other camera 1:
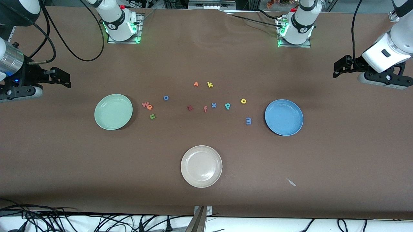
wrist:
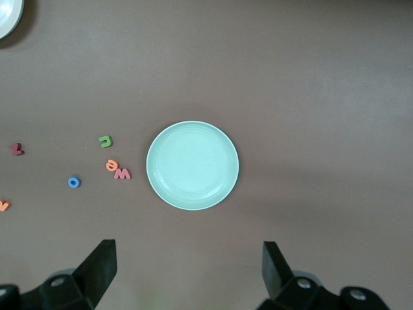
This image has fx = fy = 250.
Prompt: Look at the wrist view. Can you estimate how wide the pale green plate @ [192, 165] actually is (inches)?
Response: roughly 7.9 inches

